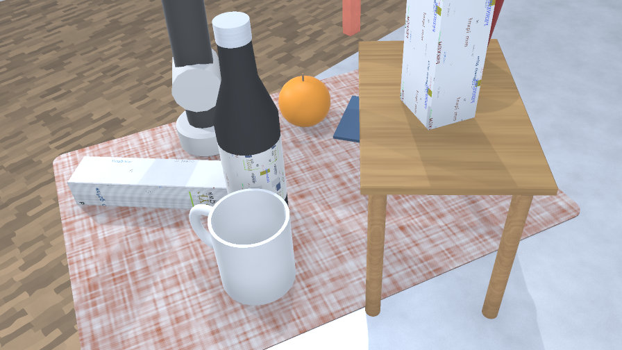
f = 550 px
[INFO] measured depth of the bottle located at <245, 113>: 47.1 cm
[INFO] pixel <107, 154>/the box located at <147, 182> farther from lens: pixel <107, 154>
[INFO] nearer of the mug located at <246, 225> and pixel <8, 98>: the mug located at <246, 225>
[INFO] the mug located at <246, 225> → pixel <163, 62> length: 231.5 cm
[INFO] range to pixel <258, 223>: 53.8 cm
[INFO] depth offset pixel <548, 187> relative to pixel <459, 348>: -10.5 cm
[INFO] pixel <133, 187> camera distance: 59.5 cm
